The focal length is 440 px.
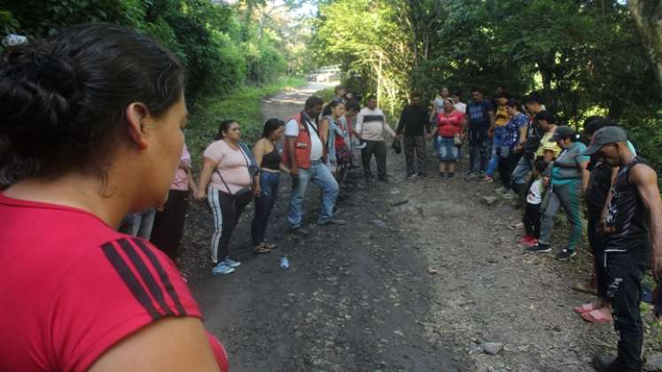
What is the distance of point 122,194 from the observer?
0.84m

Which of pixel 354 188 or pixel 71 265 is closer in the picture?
pixel 71 265

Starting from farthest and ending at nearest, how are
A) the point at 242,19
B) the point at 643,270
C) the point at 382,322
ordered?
the point at 242,19
the point at 382,322
the point at 643,270

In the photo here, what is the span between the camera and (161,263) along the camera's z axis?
0.70 m

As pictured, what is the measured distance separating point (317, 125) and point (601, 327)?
201 inches

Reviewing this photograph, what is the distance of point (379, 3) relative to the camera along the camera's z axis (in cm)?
1519

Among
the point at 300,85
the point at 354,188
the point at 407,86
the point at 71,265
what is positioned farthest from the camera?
the point at 300,85

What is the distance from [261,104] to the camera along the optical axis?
2211 centimetres

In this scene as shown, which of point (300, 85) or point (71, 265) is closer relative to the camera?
point (71, 265)

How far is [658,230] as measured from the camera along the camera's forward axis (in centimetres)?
323

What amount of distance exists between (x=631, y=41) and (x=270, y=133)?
683 cm

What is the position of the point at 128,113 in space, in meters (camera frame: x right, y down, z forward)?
(-0.36, -0.13, 0.78)

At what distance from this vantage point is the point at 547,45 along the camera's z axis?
7680 millimetres

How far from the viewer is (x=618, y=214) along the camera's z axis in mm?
3566

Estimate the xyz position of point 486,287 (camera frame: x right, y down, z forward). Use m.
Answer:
(1.74, 1.14, 4.97)

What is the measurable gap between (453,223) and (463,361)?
363cm

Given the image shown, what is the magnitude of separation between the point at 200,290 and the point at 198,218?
214cm

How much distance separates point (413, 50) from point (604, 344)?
13086 millimetres

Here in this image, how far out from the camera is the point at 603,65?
846 centimetres

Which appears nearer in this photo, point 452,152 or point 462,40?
point 452,152

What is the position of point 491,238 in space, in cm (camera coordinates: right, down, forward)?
(231, 76, 637)

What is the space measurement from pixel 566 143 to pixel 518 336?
262 cm

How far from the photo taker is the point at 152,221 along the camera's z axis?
4551 millimetres
